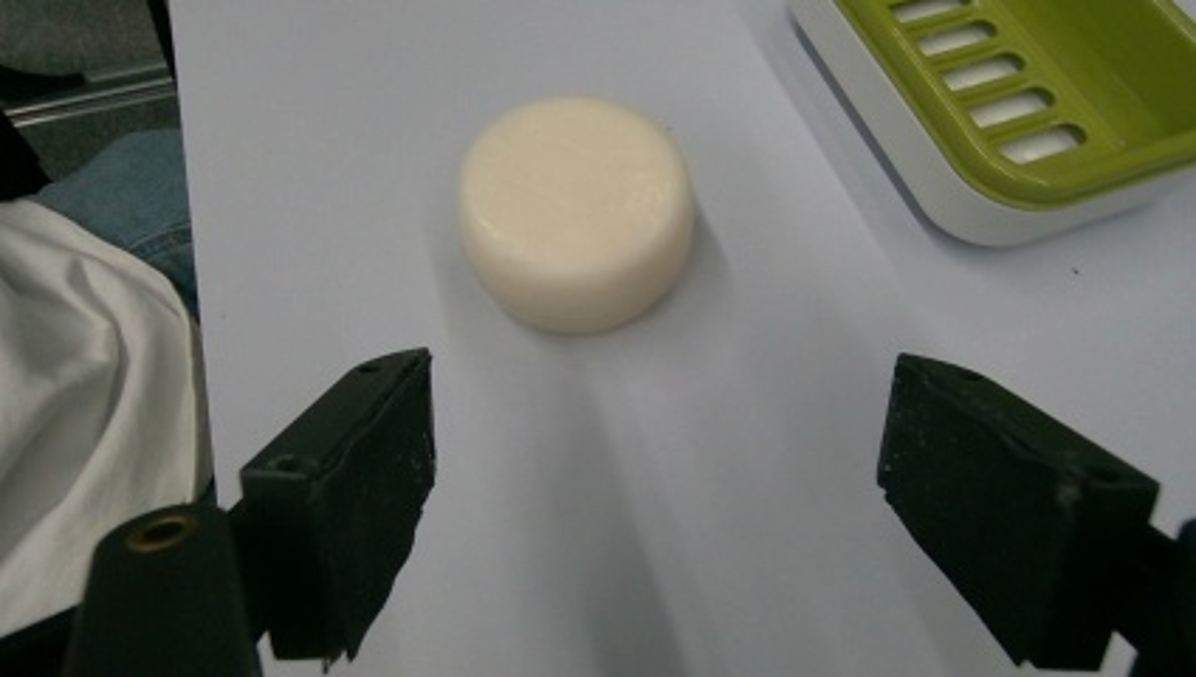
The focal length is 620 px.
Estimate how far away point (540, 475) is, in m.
0.16
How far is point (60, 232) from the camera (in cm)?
30.1
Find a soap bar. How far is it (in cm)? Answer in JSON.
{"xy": [579, 212], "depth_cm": 15.3}
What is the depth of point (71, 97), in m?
1.04
